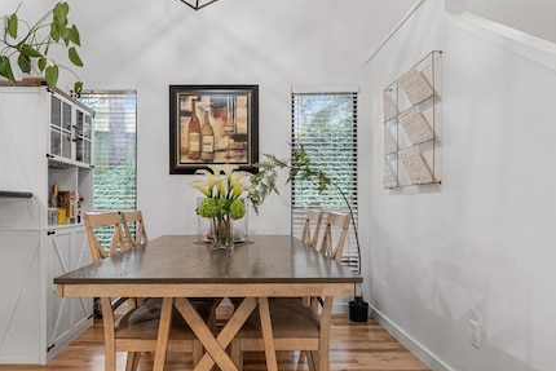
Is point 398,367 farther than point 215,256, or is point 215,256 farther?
point 398,367

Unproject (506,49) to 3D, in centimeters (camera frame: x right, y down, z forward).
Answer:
(104, -62, 208)

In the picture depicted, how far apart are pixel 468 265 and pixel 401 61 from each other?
1.72 metres

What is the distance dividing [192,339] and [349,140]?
9.65 ft

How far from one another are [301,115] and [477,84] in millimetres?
2142

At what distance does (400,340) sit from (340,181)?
5.27 feet

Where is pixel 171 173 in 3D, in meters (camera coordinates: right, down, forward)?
(-1.05, -0.11, 4.11)

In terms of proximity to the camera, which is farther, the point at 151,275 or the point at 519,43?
the point at 519,43

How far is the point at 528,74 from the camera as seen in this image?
1.92 m

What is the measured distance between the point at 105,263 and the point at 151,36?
2.96 meters

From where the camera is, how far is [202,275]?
61.7 inches

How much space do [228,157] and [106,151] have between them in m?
1.21

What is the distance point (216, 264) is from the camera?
187 centimetres

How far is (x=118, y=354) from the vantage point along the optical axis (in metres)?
2.91

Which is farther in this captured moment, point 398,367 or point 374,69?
point 374,69

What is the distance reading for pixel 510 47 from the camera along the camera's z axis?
6.73 ft

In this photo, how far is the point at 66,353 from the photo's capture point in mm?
2899

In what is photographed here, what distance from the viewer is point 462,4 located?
105 inches

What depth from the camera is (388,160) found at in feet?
12.0

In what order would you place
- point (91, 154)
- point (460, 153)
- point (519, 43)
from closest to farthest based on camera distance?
point (519, 43)
point (460, 153)
point (91, 154)

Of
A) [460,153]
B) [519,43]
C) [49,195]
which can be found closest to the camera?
[519,43]

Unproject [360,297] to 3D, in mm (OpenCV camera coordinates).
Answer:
(764, 1065, 4078)

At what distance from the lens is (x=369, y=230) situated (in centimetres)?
423
